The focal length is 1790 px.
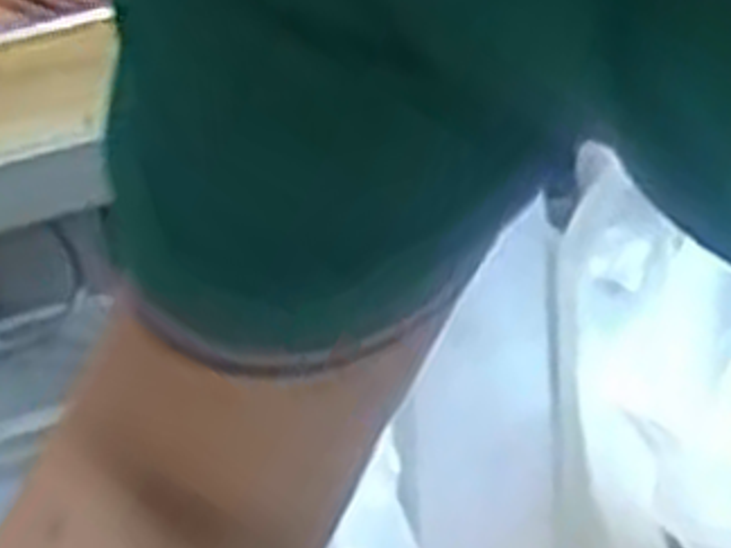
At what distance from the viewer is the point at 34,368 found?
116.7cm

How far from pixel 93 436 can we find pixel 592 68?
0.182 meters

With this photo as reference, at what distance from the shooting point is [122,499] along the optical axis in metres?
0.418

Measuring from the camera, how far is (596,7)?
0.279m

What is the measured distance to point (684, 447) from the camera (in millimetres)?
1122

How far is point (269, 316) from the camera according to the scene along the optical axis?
14.44 inches

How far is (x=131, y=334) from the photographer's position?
421 mm

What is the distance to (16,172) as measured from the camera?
1.041 meters

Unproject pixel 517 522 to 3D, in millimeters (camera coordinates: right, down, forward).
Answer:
(102, 166, 1196)

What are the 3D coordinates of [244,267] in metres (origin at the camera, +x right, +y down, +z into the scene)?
(-0.025, -0.001, 0.365)

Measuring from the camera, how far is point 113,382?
16.65 inches

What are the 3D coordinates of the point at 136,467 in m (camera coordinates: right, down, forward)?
(-0.054, 0.046, 0.419)

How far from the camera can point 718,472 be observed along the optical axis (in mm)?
1123
